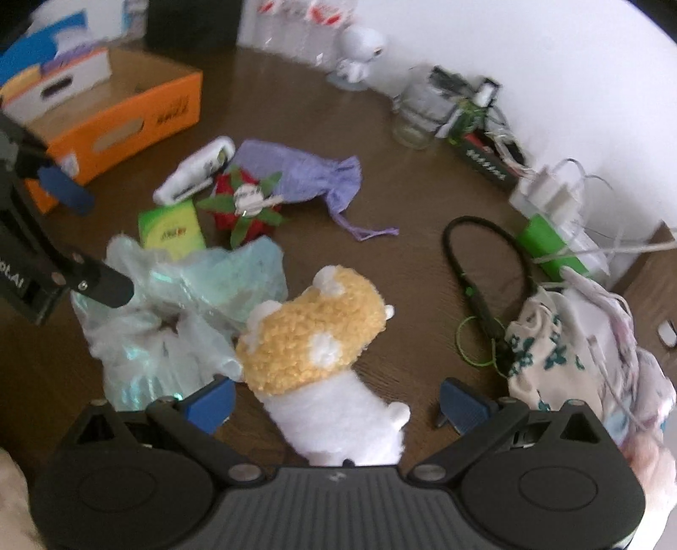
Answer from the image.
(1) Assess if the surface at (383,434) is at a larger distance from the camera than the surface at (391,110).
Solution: Nope.
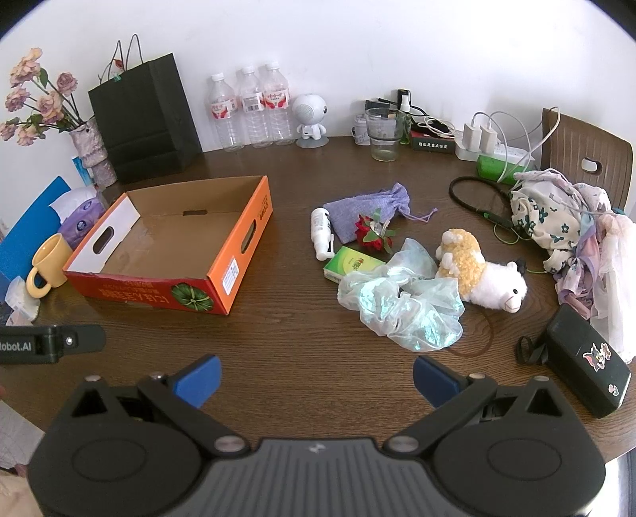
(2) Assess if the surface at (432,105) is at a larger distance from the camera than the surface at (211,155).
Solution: Nope.
